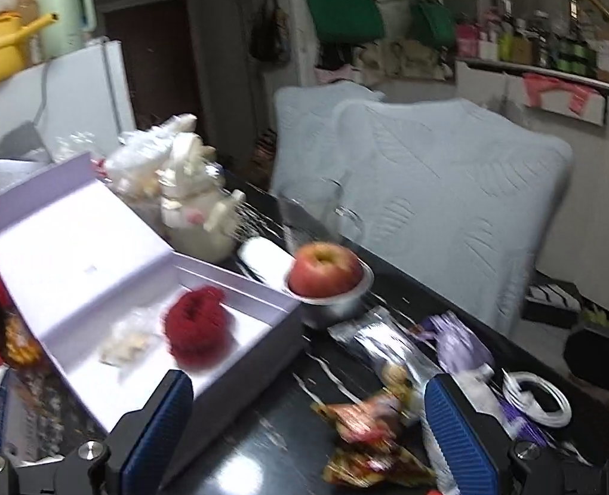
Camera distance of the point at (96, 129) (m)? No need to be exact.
1.0
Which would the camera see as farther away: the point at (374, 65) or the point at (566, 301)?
point at (374, 65)
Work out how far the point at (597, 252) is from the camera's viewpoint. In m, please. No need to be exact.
1.2
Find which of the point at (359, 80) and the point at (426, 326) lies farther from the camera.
point at (359, 80)
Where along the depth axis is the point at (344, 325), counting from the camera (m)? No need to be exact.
0.4
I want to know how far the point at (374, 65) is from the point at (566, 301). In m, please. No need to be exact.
1.8
